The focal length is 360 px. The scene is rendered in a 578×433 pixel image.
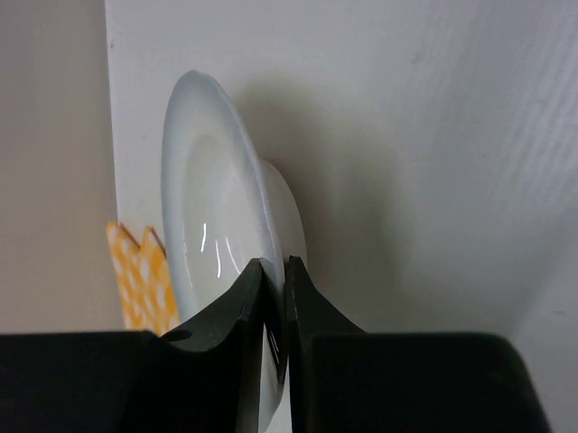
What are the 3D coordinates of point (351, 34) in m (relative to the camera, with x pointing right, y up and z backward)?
(0.024, 0.073, -0.141)

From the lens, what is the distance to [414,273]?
0.442ft

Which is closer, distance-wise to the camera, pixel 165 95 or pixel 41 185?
pixel 165 95

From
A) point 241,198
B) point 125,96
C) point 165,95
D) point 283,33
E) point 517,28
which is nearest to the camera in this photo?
point 517,28

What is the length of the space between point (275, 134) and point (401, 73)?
82 millimetres

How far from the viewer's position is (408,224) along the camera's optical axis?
0.13m

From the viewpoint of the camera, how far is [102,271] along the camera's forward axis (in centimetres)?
58.2

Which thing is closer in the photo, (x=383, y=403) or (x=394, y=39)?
(x=383, y=403)

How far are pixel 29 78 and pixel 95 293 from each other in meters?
0.34

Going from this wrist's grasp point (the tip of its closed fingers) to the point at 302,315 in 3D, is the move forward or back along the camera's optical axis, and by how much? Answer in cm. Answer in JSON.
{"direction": "back", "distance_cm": 6.4}

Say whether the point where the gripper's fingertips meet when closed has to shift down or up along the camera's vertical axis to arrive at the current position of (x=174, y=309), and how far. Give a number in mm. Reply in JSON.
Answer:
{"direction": "down", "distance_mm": 65}

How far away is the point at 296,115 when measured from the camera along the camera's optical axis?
0.17m

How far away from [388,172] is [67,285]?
1.913 feet

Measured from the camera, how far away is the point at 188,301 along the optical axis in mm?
256

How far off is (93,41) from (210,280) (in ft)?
1.22

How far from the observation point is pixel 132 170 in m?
0.43

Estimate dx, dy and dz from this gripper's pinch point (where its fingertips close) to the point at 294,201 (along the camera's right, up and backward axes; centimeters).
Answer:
(0.7, 2.8, -2.9)

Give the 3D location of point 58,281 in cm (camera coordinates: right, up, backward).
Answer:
(-35.8, -9.7, -54.4)

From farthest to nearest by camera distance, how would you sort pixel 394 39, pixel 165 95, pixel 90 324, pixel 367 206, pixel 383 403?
pixel 90 324, pixel 165 95, pixel 367 206, pixel 394 39, pixel 383 403

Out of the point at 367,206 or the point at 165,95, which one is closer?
the point at 367,206

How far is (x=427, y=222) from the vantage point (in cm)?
12.7

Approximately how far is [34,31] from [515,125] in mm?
492

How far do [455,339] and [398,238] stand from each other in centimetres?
10.9

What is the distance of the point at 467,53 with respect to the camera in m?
0.11

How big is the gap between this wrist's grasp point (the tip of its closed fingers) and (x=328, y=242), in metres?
0.03

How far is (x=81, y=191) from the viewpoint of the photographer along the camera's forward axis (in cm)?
50.4

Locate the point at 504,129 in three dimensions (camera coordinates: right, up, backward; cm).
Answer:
(6.2, 2.6, -10.2)
